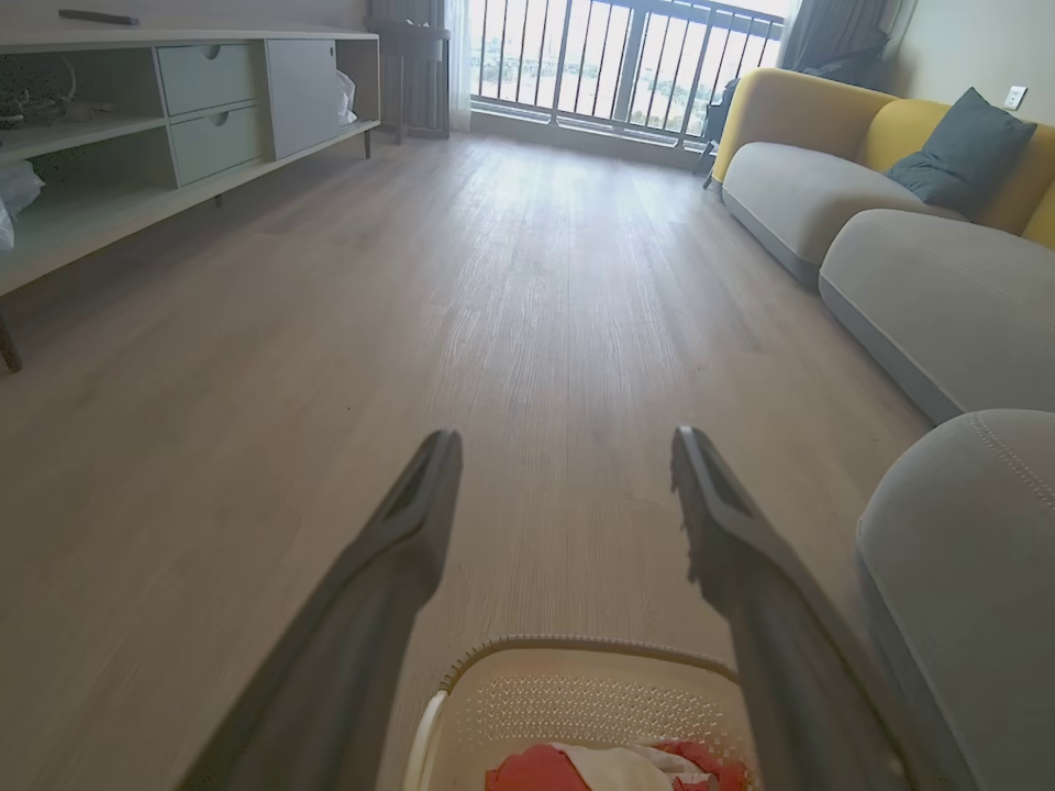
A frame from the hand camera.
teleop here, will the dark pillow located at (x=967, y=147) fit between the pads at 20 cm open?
no
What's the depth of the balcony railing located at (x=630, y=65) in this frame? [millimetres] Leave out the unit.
3282
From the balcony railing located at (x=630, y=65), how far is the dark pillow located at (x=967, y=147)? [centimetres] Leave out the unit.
220.3
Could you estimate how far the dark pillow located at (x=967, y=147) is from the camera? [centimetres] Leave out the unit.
168.1
